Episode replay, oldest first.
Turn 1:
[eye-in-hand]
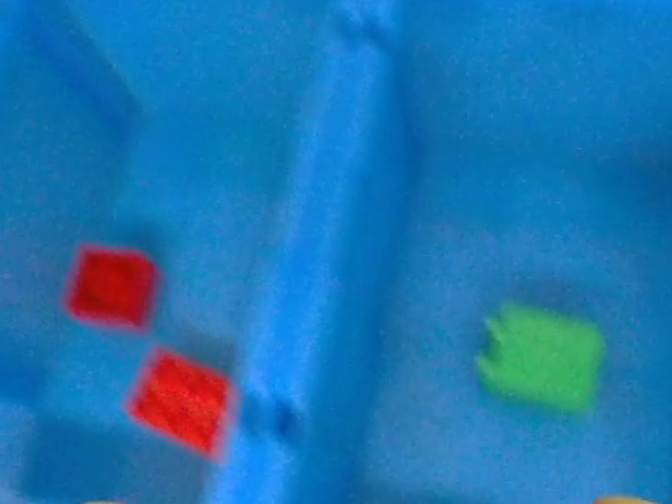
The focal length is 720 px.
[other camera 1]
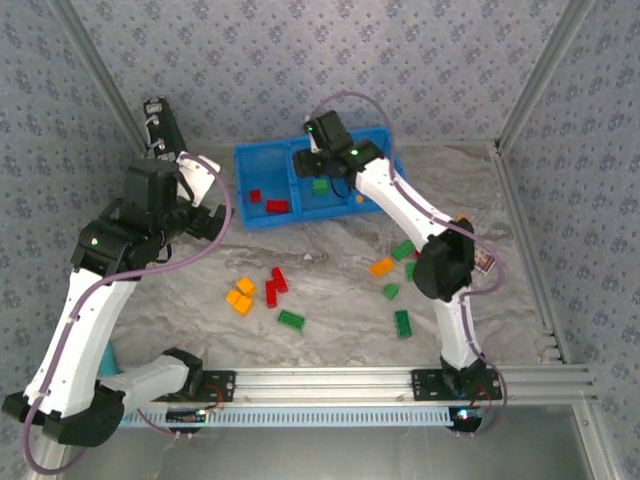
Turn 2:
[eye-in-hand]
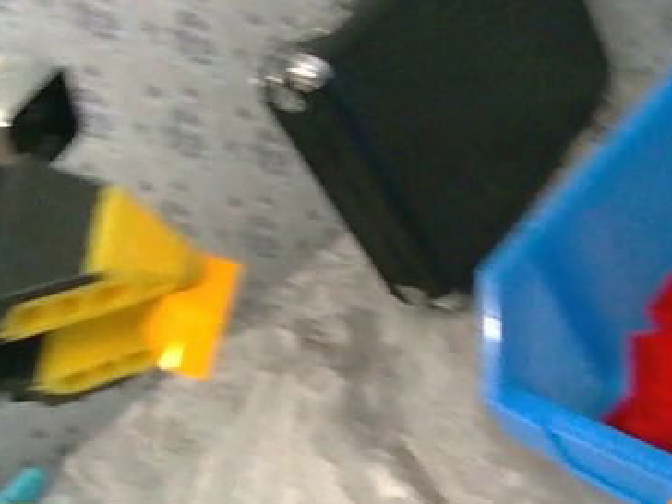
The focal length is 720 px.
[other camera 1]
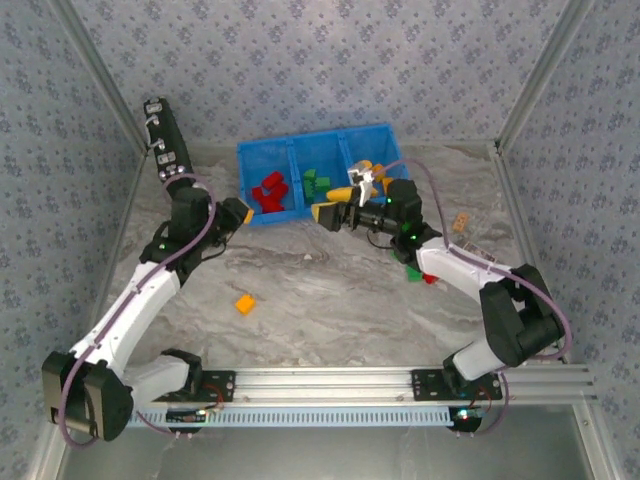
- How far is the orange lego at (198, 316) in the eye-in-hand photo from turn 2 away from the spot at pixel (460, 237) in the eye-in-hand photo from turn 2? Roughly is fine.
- Approximately 30 centimetres.
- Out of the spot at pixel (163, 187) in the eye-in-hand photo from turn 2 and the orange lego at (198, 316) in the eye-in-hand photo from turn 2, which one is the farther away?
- I'd go with the spot at pixel (163, 187) in the eye-in-hand photo from turn 2.
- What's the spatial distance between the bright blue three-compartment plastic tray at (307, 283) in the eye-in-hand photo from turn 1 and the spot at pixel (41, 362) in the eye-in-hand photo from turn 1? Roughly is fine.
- About 18 centimetres.
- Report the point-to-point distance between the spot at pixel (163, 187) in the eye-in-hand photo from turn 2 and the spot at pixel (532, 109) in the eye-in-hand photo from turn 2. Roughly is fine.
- roughly 34 centimetres
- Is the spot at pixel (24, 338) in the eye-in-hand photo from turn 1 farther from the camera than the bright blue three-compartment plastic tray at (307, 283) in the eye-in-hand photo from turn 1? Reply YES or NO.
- YES
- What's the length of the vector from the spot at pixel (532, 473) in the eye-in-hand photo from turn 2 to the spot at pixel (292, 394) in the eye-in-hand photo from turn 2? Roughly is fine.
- The distance is about 22 centimetres.
